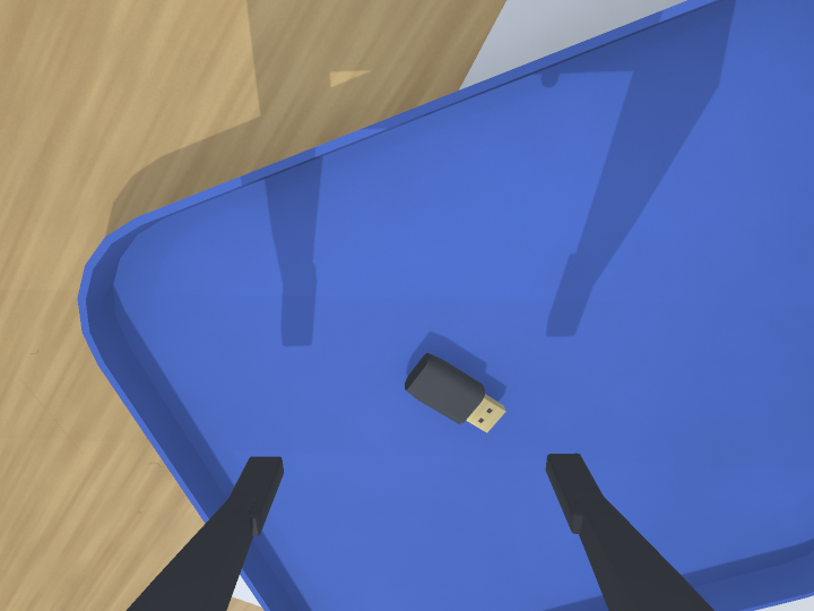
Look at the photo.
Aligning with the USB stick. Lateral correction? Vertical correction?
Right by 1.4 centimetres, up by 1.2 centimetres.
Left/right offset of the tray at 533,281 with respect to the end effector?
Right by 4.3 centimetres.
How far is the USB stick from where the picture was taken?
~16.2 centimetres.
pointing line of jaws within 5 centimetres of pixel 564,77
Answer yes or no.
No.
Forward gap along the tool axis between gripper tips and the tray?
~3.4 centimetres.
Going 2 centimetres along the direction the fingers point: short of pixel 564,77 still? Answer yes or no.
Yes.
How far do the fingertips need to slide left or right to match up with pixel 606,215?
Right by 6.6 centimetres.
